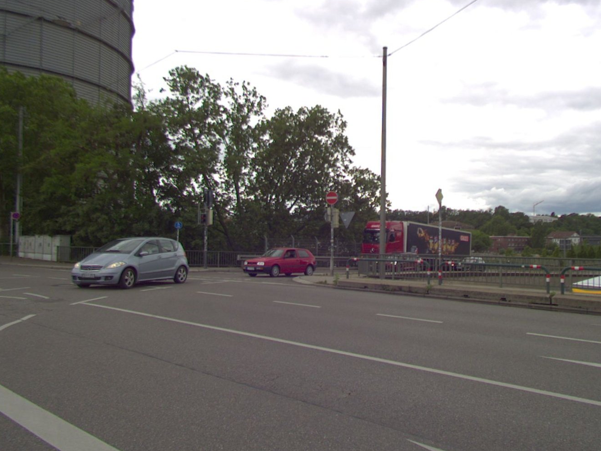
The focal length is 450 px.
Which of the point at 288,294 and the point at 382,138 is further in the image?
the point at 382,138

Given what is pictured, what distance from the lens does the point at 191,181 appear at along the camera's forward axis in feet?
105

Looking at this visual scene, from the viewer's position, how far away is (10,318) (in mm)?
8472

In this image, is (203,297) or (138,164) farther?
(138,164)

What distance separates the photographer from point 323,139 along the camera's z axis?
40432 mm

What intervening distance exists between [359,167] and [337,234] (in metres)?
7.04

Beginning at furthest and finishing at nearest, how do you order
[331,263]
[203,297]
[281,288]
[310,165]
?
[331,263] > [310,165] > [281,288] > [203,297]

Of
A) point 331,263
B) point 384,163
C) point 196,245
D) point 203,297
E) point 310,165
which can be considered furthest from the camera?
point 331,263

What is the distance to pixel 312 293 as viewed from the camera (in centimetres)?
1354

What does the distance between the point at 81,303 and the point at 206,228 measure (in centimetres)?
2086

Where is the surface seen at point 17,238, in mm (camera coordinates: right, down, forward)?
(-20844, 889, 35470)

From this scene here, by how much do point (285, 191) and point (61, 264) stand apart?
19.2 m

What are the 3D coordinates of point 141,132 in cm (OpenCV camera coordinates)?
(-986, -567, 2916)

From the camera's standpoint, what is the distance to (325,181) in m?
38.3

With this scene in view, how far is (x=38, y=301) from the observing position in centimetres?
1105

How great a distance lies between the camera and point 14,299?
1112cm

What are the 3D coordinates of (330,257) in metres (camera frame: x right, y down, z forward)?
(2.38, 2.43, 35.33)

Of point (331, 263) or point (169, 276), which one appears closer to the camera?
point (169, 276)

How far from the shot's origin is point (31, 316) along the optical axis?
8736 mm

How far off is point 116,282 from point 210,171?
74.8 feet

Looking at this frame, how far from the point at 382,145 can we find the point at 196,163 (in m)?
13.2

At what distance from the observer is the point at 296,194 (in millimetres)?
42248

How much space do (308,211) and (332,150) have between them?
5167 millimetres
